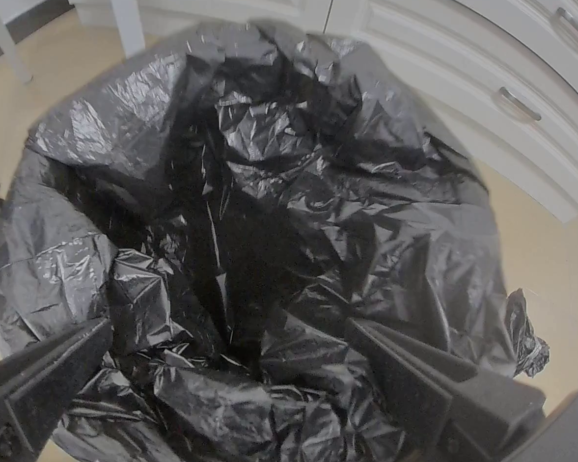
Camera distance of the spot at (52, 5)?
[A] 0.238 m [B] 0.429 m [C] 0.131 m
[B]
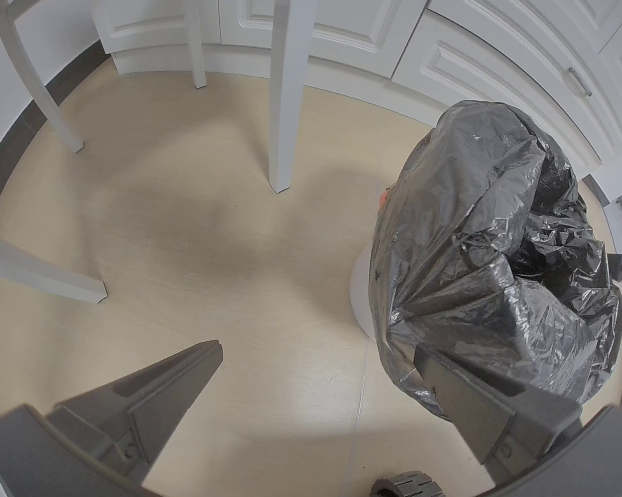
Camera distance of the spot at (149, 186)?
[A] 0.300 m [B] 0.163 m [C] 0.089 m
[A]
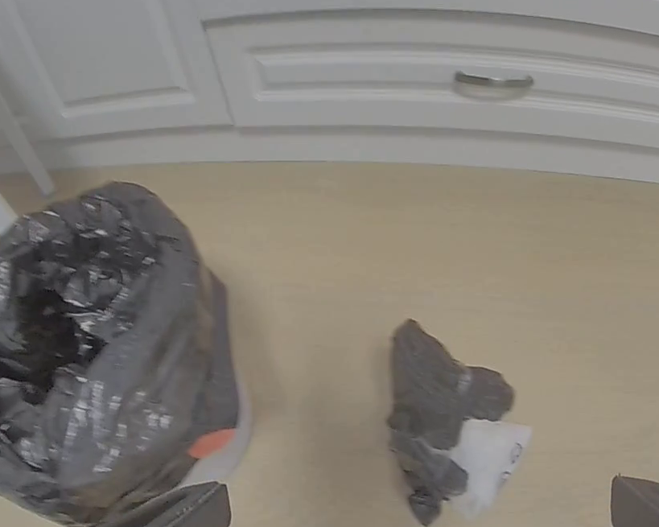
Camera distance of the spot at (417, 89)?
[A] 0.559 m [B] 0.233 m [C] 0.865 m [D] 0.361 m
[A]
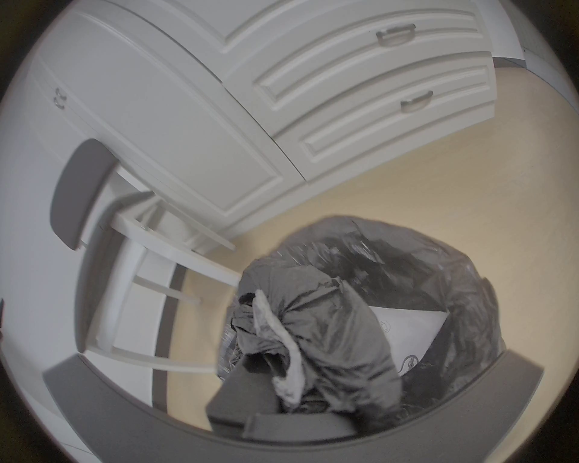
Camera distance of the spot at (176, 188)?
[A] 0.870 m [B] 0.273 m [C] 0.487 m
[C]
